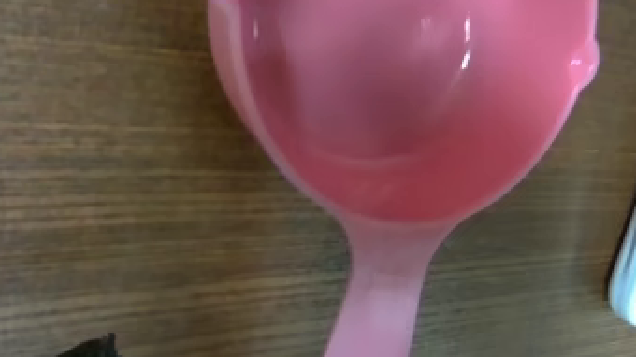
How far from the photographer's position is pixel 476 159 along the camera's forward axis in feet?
0.403

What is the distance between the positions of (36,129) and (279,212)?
0.164 ft

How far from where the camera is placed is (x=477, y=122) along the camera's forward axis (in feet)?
0.421

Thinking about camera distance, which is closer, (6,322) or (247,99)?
(247,99)

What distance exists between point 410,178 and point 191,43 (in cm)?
5.0

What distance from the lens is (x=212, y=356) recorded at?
0.143 meters

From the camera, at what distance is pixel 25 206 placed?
0.387ft

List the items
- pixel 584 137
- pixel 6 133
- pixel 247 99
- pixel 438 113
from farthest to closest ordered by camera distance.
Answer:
pixel 584 137 > pixel 438 113 > pixel 6 133 > pixel 247 99

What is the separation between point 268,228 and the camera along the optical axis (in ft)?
0.454

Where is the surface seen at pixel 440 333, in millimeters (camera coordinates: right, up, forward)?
(35, -44, 170)

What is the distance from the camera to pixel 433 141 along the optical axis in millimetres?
132

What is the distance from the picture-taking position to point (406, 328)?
0.383ft

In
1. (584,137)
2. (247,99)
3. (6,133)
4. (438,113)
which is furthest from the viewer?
(584,137)

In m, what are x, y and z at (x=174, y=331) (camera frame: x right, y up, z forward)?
(-0.030, -0.033, 0.137)

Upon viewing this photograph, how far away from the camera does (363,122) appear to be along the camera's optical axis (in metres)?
0.134

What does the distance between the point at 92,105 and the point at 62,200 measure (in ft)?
0.062

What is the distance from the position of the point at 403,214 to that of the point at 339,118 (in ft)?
0.102

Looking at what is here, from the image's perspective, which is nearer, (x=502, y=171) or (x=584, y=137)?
(x=502, y=171)

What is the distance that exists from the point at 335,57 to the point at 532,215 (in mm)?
80

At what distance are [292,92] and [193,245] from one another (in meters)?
0.038

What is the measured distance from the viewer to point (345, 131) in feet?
0.437

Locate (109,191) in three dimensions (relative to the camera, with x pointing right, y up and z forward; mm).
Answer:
(-39, -2, 123)

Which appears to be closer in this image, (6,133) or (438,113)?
(6,133)
